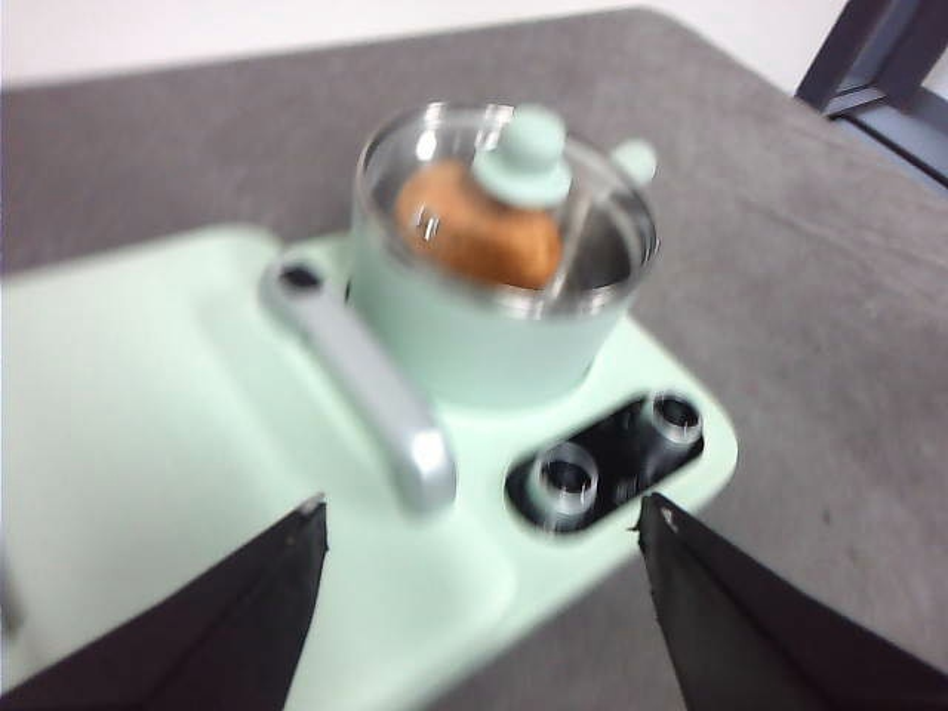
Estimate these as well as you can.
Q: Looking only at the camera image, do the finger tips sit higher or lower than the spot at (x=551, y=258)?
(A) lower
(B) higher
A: (A) lower
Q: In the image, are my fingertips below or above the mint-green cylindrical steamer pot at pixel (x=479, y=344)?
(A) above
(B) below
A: (B) below
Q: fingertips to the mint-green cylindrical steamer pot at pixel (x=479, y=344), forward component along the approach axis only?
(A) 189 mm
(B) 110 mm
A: (A) 189 mm
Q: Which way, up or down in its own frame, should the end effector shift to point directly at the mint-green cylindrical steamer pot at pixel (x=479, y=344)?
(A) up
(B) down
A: (B) down
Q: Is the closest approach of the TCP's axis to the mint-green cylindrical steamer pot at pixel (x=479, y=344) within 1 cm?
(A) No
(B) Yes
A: (A) No
